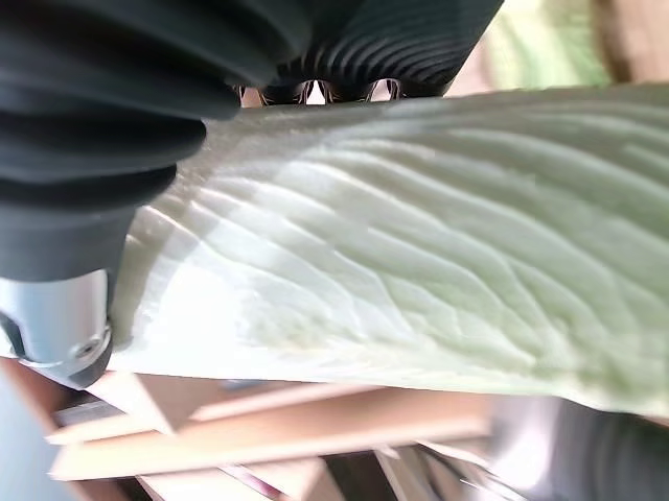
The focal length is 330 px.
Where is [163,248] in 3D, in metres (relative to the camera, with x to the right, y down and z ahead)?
(-0.042, -0.005, 0.091)

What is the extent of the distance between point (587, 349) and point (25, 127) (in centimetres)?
11.9

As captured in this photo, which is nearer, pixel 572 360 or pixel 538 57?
pixel 572 360

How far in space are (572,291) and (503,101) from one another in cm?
4.5

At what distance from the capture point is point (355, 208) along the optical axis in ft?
0.26

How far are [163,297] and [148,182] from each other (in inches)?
1.60

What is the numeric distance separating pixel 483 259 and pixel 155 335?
0.09m

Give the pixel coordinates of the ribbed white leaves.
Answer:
(418, 271)

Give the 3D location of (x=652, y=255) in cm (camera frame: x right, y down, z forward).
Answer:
(7.0, -0.2, 6.9)

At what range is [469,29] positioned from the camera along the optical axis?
0.07m

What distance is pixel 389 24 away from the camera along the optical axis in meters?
0.07

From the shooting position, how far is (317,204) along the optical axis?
0.08m

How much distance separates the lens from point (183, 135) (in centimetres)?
6.4

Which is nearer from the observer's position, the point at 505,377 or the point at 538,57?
the point at 505,377

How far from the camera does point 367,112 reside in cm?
7.8

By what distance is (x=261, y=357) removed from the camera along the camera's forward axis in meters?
0.09

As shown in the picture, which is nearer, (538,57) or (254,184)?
(254,184)

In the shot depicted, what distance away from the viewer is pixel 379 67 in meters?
0.08
